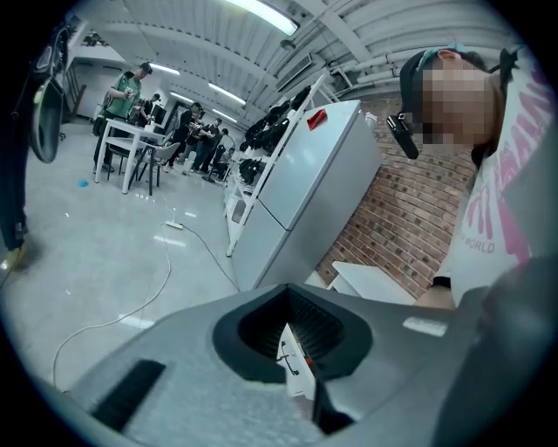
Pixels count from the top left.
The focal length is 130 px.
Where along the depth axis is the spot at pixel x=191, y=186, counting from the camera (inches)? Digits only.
94.1
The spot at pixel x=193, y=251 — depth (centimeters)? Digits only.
104.1
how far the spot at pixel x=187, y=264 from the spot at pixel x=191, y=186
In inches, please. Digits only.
85.5
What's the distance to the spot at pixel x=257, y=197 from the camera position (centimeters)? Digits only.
112.8
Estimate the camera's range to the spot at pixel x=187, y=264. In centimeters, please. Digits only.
88.8
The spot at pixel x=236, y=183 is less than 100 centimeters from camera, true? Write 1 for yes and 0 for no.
0
